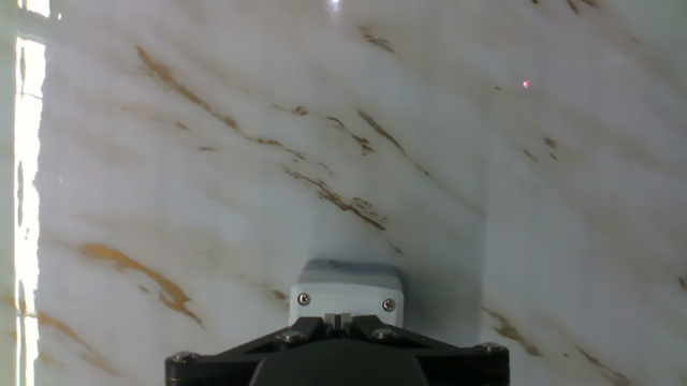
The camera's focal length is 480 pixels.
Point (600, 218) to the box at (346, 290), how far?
Between point (600, 218) and the box at (346, 290), the distance is 0.199 metres.
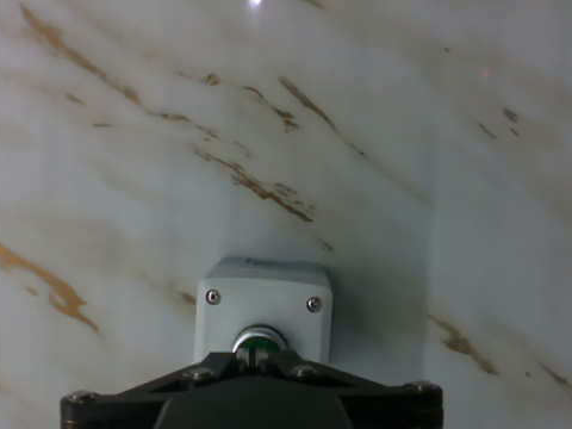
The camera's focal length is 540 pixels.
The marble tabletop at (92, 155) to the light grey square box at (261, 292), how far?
Between the marble tabletop at (92, 155) and the light grey square box at (261, 292), the distance is 0.149 metres.
